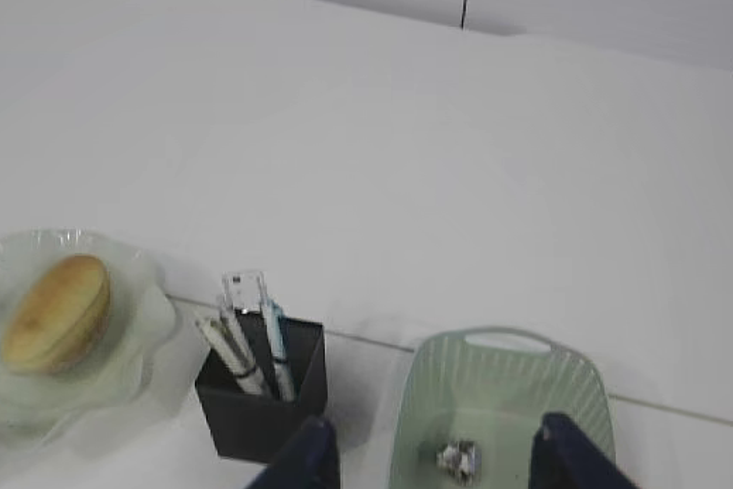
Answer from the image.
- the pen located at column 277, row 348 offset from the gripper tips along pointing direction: 331 millimeters
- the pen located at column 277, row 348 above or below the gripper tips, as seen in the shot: above
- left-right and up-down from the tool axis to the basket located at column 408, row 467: 13 millimeters left; 278 millimeters down
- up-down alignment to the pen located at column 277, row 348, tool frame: 167 millimeters down
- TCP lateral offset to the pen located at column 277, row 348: 104 millimeters left
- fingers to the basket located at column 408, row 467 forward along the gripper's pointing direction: 337 millimeters
